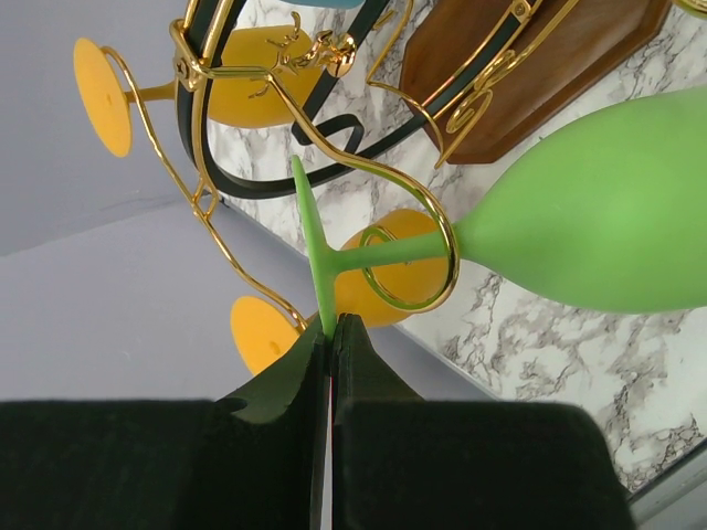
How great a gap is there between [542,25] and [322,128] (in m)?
0.187

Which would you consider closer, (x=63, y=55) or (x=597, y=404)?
(x=597, y=404)

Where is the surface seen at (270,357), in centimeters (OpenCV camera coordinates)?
(-5.5, 5.4, 27.2)

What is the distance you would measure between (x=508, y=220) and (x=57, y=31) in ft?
1.912

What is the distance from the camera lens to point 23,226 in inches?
22.42

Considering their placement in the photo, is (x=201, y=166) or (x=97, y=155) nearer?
(x=201, y=166)

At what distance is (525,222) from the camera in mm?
140

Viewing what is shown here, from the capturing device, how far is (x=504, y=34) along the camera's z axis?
328 millimetres

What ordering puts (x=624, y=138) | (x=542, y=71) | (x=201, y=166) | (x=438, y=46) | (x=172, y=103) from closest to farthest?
1. (x=624, y=138)
2. (x=201, y=166)
3. (x=542, y=71)
4. (x=438, y=46)
5. (x=172, y=103)

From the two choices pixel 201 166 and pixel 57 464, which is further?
pixel 201 166

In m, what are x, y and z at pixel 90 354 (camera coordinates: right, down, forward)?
(-0.297, 0.093, 0.476)

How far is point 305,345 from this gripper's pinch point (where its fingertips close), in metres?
0.039

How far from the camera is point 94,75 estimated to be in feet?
0.938

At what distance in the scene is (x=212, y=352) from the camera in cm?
51.2

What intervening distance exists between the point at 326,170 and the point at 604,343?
29.7cm

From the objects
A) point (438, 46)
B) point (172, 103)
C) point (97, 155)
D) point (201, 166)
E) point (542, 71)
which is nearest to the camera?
point (201, 166)

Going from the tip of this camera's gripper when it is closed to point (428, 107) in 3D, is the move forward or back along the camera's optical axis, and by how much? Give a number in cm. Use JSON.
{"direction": "forward", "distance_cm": 22.8}

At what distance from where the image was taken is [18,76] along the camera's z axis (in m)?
0.484

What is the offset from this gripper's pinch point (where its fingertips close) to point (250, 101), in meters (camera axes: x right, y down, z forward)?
(-0.077, -0.152, 0.190)

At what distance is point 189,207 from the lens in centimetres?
73.6

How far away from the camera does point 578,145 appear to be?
5.41 inches

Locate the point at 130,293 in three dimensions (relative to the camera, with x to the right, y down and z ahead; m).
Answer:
(-0.294, 0.029, 0.558)

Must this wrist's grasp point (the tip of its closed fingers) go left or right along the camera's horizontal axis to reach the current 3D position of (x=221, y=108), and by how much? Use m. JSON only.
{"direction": "left", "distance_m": 0.099}

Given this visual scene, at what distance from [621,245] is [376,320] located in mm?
211

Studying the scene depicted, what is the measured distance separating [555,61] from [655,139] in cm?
24.1

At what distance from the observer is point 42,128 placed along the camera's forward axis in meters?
0.529

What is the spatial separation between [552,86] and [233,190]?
25.7 centimetres
